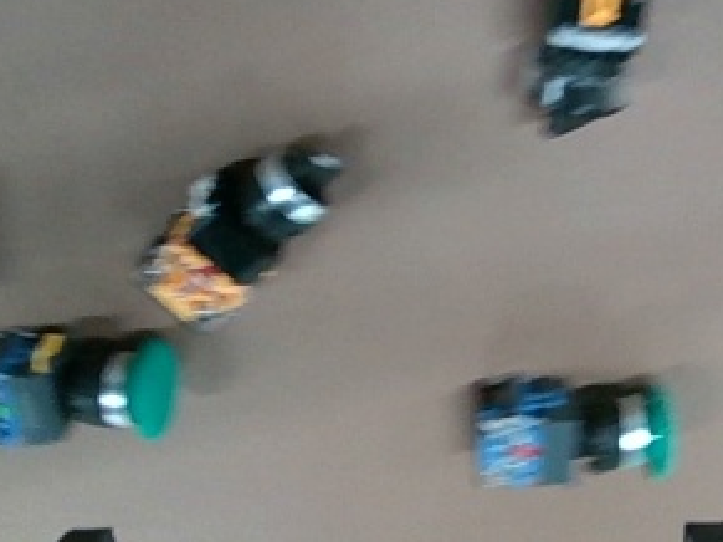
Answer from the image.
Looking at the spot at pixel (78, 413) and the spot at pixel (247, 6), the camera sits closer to the spot at pixel (247, 6).
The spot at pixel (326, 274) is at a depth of 37.6 centimeters.
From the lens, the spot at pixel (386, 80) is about 33.3 centimeters away.
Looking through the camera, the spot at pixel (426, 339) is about 39.1 centimeters away.
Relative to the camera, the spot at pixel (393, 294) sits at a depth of 38.0 centimeters.
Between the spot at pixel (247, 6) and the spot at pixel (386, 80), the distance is 5.3 centimeters.
